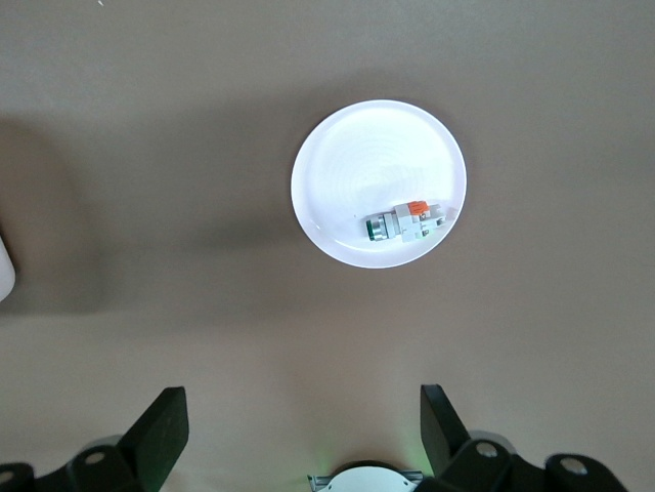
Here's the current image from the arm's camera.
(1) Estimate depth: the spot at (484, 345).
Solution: 520mm.
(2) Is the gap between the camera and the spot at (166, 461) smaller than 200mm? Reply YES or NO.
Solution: YES.
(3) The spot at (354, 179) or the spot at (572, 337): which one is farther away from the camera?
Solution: Probably the spot at (572, 337).
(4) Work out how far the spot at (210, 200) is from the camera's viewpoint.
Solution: Around 450mm.
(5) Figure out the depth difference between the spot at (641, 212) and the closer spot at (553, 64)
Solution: My estimate is 59mm.
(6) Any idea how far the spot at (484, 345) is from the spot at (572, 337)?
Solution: I'd say 112mm.
